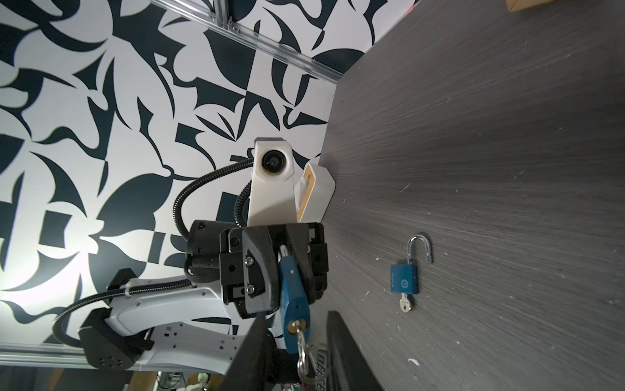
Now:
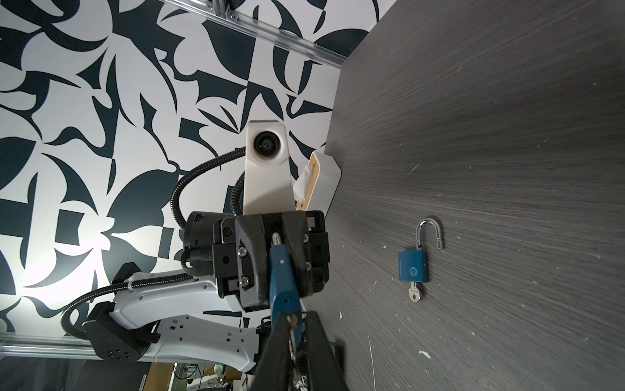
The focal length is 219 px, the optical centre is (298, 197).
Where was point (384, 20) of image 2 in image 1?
[379, 44]
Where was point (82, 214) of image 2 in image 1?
[70, 216]
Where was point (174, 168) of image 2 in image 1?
[168, 173]
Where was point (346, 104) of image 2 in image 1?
[341, 119]
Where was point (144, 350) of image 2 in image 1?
[137, 357]
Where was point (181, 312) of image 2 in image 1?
[176, 319]
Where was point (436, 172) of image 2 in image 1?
[426, 192]
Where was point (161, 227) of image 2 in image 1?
[152, 231]
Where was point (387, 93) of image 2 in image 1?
[382, 113]
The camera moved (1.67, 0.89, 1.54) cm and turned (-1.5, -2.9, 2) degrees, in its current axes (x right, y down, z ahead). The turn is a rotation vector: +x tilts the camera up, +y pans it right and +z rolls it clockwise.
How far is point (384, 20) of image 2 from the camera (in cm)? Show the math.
Match in image 1: (379, 44)
Lens distortion: small, but non-square pixels can throw off triangulation
Depth by eye ≈ 48.7 cm
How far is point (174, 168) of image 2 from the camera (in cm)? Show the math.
Match in image 1: (168, 173)
Lens distortion: small
Corrected for the turn = (168, 173) rotated by (1.5, 2.9, -2) degrees = (181, 172)
Shift in x = 181 - 174 = 7 px, too small to triangulate
Depth by eye ≈ 69.7 cm
